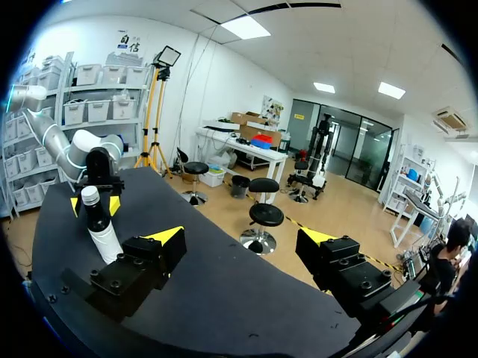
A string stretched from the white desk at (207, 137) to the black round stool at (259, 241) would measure 1728 millimetres.
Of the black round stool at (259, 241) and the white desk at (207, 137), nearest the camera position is the black round stool.
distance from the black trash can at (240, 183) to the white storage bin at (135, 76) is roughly 1990 millimetres
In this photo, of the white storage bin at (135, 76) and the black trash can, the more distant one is the black trash can.
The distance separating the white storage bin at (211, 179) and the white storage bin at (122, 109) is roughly 1622 millimetres.
